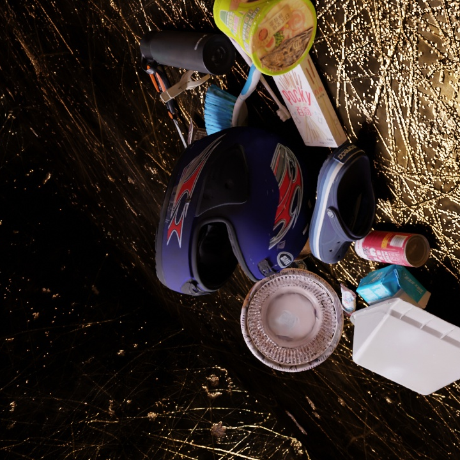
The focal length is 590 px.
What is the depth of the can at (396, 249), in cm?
98.3
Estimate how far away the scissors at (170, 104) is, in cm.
135.2
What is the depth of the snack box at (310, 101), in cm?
91.9
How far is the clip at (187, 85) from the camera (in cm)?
111.9
